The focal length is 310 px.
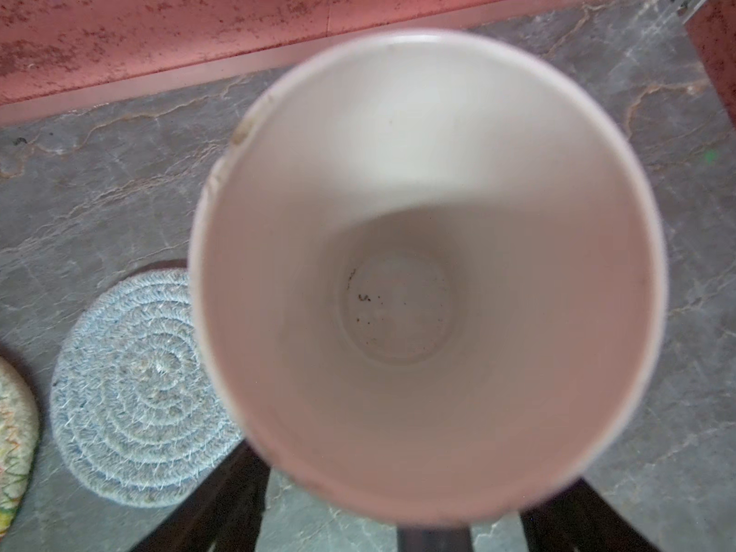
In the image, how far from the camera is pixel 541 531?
0.077 metres

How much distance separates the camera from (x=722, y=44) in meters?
0.221

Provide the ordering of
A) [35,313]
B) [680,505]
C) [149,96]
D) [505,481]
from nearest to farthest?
[505,481] < [680,505] < [35,313] < [149,96]

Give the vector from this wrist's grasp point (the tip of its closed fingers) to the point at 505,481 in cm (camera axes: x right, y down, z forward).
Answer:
(1.7, -1.8, -4.8)

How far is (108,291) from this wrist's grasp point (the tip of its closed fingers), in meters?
0.161

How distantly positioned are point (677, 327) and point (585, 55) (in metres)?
0.165

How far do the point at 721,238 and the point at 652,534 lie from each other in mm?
152

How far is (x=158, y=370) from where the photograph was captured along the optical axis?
0.525ft

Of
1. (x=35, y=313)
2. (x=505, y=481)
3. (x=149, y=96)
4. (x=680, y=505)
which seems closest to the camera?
(x=505, y=481)

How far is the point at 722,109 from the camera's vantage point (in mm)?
178

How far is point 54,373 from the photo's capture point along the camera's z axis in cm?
16.2

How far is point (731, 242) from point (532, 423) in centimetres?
21.1

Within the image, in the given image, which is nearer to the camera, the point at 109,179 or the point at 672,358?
the point at 672,358

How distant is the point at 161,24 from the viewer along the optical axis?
19.2 cm

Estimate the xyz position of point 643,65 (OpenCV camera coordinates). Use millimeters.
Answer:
(179, -128, 186)

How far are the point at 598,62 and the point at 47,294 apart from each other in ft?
1.142

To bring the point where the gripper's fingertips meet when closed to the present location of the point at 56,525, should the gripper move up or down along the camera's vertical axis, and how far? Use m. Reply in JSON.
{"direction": "down", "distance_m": 0.060}

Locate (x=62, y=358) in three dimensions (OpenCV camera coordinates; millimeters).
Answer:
(-150, 38, 163)

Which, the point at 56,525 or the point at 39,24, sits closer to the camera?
the point at 56,525

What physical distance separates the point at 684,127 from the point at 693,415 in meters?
0.158

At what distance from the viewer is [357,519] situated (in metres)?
0.150

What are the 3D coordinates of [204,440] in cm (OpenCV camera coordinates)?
(-7.7, 7.3, 15.4)

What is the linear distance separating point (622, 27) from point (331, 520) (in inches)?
12.79

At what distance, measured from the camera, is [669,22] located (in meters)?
0.191

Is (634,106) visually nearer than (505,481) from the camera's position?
No

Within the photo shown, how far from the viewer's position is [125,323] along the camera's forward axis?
0.542 feet

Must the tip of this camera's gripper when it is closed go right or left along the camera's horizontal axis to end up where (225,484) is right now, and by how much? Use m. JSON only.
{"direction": "left", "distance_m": 0.037}
